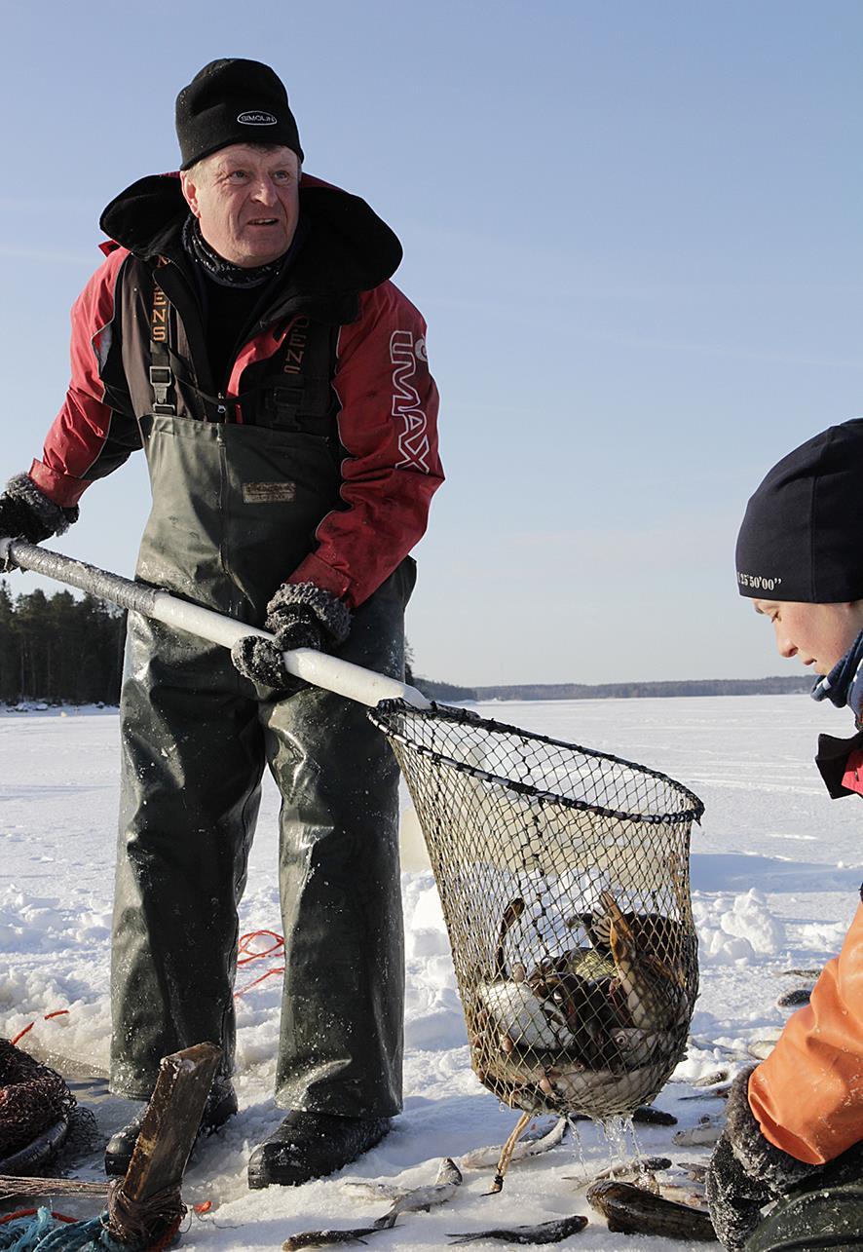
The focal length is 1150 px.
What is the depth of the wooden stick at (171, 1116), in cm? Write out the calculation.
Edge pixels: (202, 1044), (139, 1209)
Physical size ≈ 32.3 cm
Apparent size = √((202 − 139)² + (1209 − 1044)²) = 177 px
Depth = focal length × physical size ÷ apparent size = 1150 × 32.3 ÷ 177 = 209.9 cm
